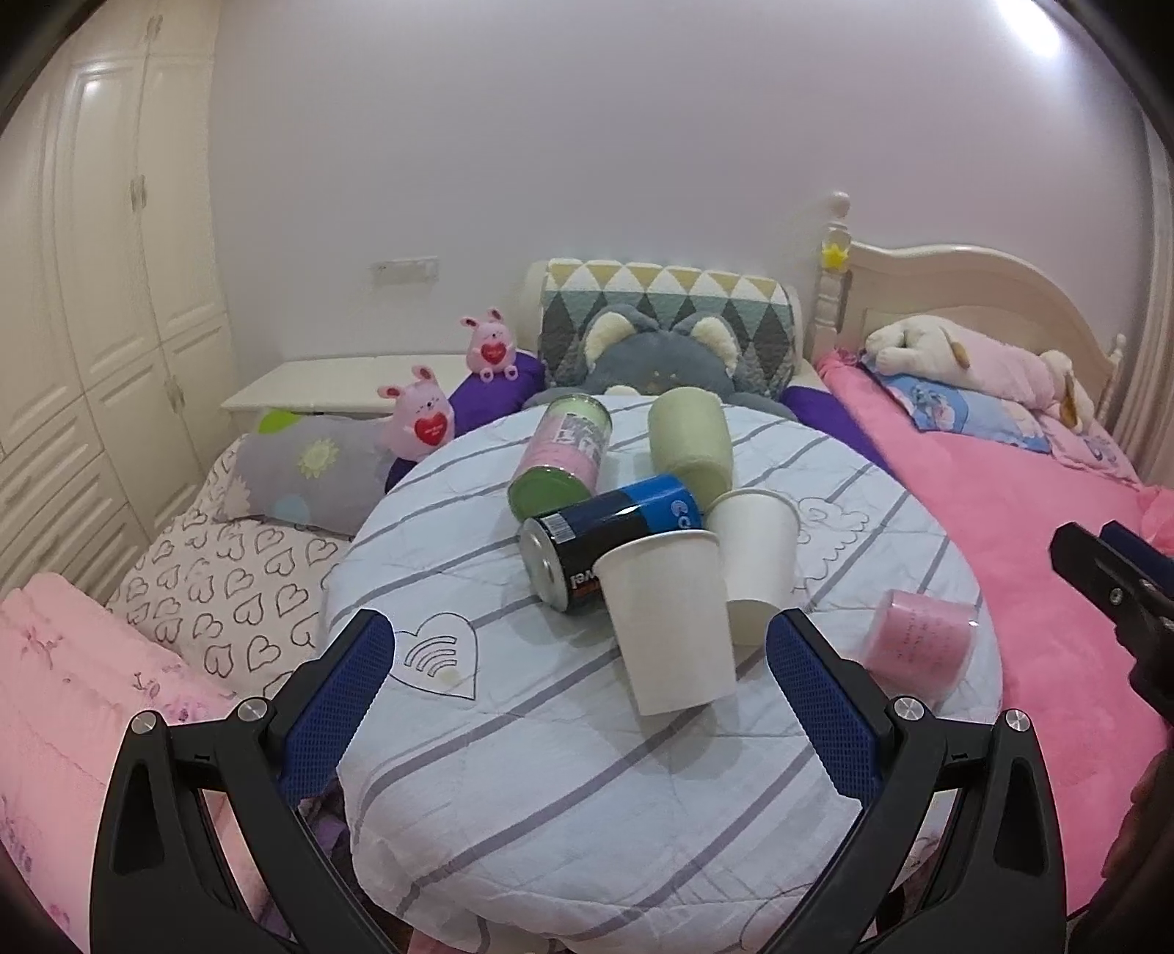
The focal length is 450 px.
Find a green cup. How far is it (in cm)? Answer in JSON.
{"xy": [690, 445], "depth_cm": 35.0}
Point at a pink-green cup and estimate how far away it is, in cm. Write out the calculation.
Pixel: (562, 456)
Endpoints: (526, 447), (597, 479)
Span in pixels = √((597 - 526)² + (479 - 447)²) = 78 px
Physical span ≈ 5.9 cm
Distance = focal length · physical span / span in pixels = 450 · 5.9 / 78 = 34.0 cm
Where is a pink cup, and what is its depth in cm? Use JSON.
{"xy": [921, 643], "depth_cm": 19.3}
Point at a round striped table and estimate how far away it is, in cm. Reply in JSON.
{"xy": [588, 771], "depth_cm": 19.2}
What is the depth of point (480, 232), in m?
1.143
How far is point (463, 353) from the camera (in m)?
1.377
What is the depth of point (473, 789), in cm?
18.1
